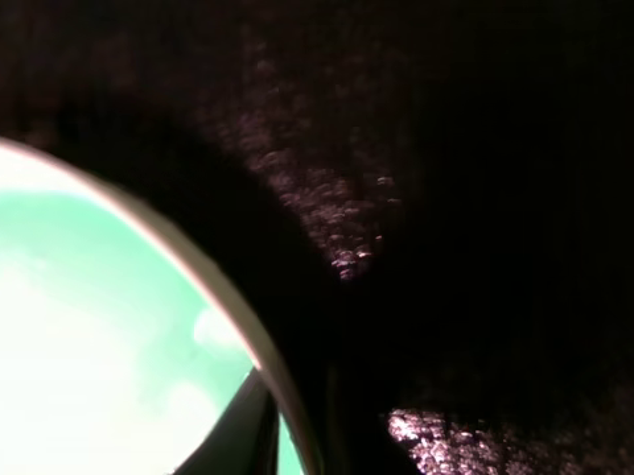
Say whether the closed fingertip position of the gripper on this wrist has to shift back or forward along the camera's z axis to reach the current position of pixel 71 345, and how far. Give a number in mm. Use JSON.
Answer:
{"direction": "forward", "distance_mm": 24}

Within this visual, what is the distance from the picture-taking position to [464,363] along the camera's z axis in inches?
3.47

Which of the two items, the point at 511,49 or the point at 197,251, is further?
the point at 197,251

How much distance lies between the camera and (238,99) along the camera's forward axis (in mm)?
89

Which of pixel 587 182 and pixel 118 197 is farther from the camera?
pixel 118 197

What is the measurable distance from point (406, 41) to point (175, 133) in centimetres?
5.3

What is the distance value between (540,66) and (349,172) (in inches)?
1.45

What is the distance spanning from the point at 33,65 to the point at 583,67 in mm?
121

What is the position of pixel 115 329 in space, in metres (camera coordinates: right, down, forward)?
(-0.054, 0.025, 0.112)

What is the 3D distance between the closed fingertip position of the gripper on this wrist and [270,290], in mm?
23

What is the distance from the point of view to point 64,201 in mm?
107

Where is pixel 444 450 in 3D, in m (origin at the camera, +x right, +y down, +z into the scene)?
(0.027, 0.046, 0.093)

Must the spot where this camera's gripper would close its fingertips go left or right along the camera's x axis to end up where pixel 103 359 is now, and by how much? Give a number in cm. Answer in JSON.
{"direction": "left", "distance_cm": 5.5}

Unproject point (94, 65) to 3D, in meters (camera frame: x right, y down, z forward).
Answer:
(-0.053, -0.041, 0.099)

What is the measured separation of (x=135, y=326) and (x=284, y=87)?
72 mm

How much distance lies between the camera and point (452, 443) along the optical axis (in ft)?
0.30

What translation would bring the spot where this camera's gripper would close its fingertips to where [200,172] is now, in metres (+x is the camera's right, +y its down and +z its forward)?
(-0.022, -0.049, 0.001)

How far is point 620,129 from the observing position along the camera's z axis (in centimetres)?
7.1

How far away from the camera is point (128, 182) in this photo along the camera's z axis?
0.337 feet

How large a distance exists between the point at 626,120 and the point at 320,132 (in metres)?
0.05

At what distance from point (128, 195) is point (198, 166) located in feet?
0.07

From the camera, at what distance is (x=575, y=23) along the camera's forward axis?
2.74 inches

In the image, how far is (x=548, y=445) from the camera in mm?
86

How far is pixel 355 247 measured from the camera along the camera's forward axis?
0.291 ft
